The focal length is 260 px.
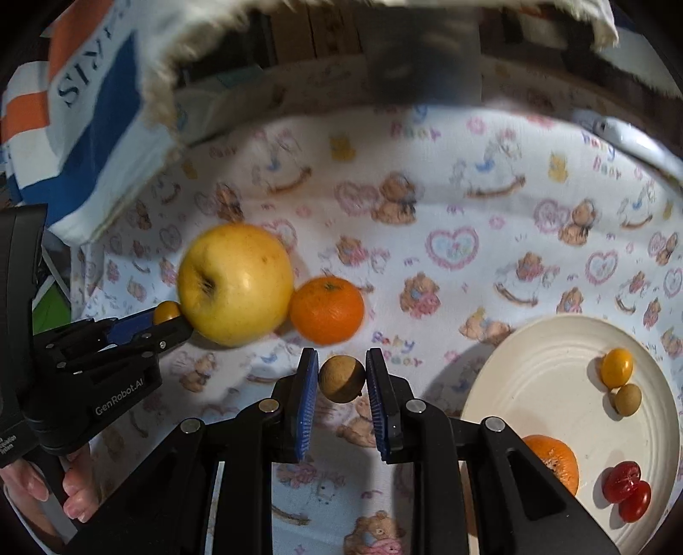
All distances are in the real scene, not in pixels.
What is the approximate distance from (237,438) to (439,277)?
16.0 centimetres

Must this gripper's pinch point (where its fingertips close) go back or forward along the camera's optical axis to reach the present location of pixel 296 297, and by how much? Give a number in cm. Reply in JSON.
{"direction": "forward", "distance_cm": 4.3}

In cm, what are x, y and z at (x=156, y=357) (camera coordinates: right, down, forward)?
(-10.0, 3.7, 11.2)

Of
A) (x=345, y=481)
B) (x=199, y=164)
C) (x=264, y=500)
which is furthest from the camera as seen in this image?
(x=199, y=164)

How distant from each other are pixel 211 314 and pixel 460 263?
16.5cm

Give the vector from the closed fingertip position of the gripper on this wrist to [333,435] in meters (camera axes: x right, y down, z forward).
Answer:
(-0.006, 0.048, 0.004)

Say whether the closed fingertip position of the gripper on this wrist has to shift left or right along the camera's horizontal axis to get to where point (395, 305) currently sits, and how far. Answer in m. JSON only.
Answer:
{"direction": "right", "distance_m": 0.039}

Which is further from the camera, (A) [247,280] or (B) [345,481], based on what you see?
(A) [247,280]

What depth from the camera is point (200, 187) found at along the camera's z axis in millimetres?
183

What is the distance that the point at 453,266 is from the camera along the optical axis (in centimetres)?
16.9

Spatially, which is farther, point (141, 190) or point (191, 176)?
point (191, 176)

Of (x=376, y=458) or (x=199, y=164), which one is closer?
(x=376, y=458)

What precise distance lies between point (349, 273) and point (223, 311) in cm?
9.5

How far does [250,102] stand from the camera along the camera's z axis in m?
0.182

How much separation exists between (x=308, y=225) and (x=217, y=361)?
0.126m

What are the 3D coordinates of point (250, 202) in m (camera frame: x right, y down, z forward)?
(-0.068, -0.064, 0.182)

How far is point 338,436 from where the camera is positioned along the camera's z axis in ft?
0.434

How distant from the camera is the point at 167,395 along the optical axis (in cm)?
15.9

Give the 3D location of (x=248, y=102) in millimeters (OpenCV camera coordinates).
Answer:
(-83, -165, 179)

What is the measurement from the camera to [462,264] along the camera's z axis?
166 mm

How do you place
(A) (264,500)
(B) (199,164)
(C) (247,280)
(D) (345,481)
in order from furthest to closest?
(B) (199,164) > (C) (247,280) > (D) (345,481) > (A) (264,500)

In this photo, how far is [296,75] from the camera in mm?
209

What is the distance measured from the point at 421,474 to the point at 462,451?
0.86 inches

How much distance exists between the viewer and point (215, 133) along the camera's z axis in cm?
16.4

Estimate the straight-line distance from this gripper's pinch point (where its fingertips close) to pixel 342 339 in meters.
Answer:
0.045

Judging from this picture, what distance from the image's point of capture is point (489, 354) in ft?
0.513

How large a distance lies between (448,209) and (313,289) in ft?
0.330
